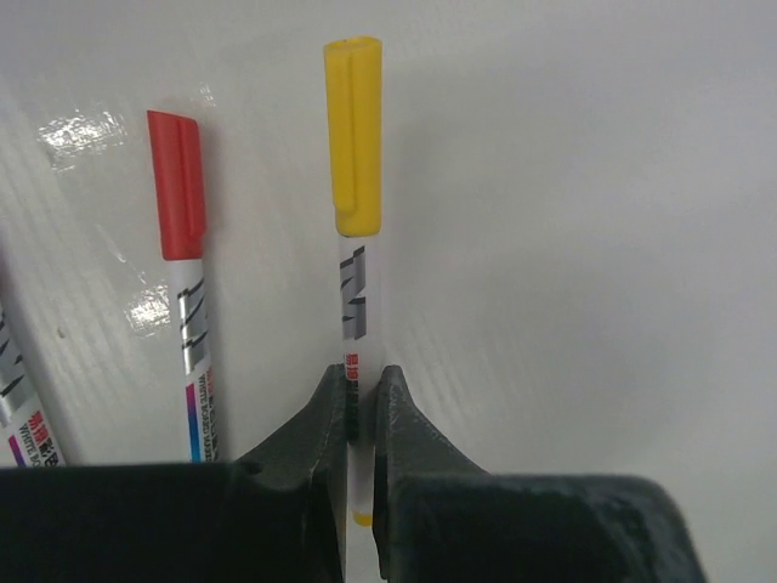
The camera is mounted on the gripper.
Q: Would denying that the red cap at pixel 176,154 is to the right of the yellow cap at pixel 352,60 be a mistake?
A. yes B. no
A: B
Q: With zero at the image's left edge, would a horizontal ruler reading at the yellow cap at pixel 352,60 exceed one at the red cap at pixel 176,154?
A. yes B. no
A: A
